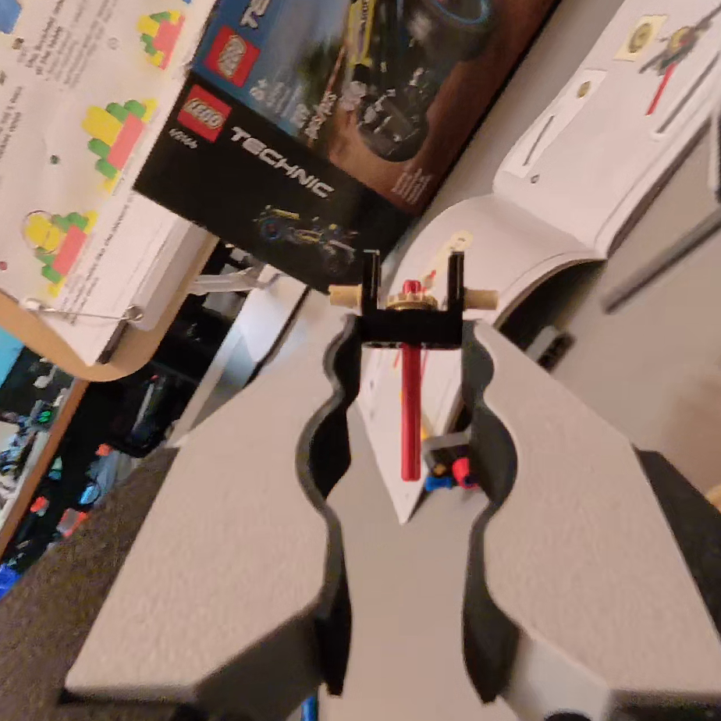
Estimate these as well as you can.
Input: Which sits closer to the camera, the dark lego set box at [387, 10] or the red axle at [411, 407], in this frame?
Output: The red axle
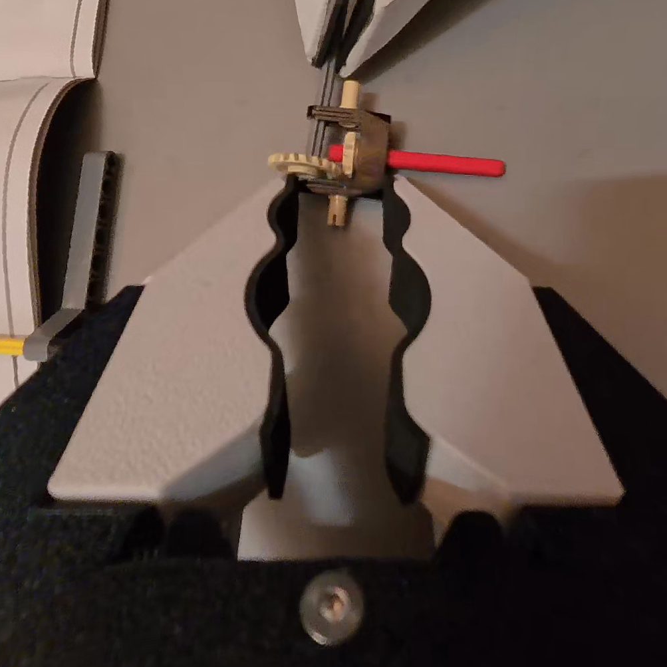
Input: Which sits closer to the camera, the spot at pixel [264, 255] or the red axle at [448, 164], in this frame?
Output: The spot at pixel [264, 255]
